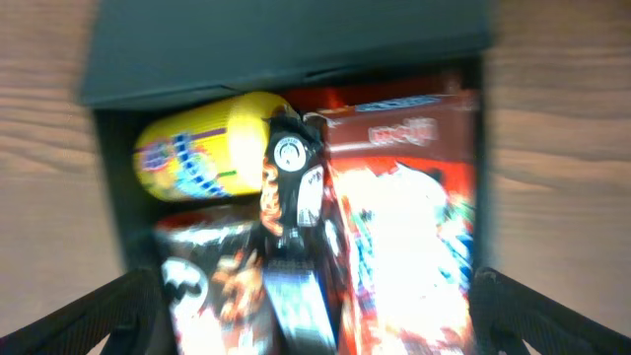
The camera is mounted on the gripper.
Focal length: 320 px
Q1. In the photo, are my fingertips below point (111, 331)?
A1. no

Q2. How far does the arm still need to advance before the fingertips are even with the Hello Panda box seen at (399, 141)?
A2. approx. 0.049 m

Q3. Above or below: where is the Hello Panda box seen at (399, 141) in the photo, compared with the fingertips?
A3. above

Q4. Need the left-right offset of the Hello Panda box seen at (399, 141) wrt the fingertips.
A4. 0.034 m to the right

